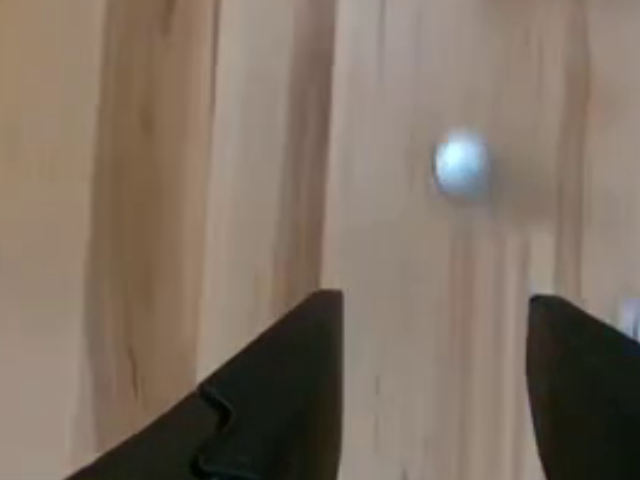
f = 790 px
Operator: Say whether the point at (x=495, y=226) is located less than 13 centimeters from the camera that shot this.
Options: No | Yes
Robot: No
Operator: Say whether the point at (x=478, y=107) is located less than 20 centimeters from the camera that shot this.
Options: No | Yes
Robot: No
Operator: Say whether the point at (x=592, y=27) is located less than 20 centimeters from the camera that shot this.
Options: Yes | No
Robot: No
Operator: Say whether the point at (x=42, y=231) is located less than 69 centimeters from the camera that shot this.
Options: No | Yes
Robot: Yes
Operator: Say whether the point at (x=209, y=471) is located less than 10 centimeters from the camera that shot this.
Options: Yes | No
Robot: Yes
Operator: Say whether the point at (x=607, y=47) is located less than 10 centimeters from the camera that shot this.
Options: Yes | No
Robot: No
